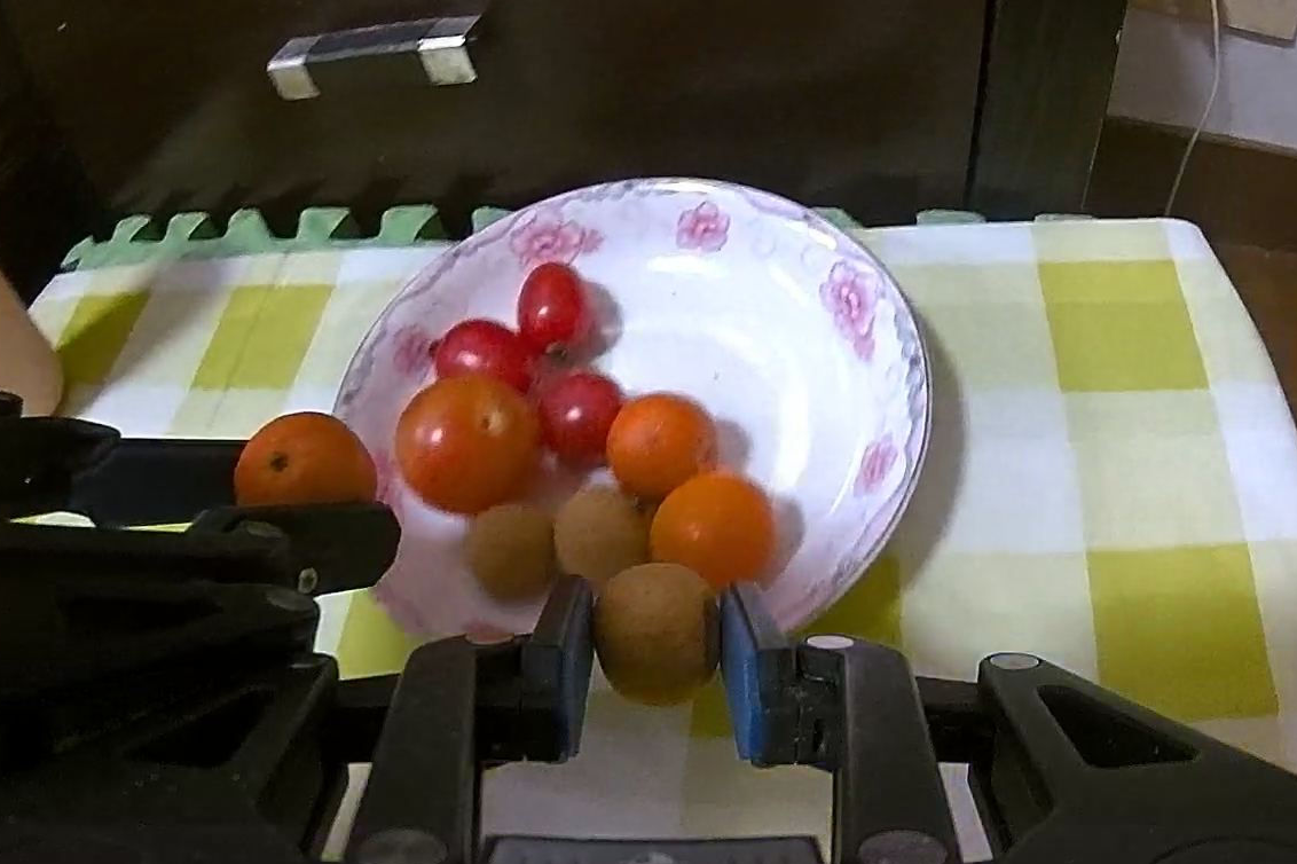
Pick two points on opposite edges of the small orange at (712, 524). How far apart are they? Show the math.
Real span ≈ 3.1 cm
Edge pixels: (662, 503), (773, 551)
Apparent span = sqrt((773 - 662)^2 + (551 - 503)^2) = 121 px
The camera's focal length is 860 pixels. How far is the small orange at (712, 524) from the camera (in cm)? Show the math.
Distance from the camera = focal length * real span / apparent span = 860 * 3.1 / 121 = 22.0 cm
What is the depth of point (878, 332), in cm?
25.4
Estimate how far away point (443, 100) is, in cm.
32.9
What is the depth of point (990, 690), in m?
0.085
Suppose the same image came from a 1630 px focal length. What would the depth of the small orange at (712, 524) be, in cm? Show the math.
Distance from the camera = focal length * real span / apparent span = 1630 * 3.1 / 121 = 41.8 cm
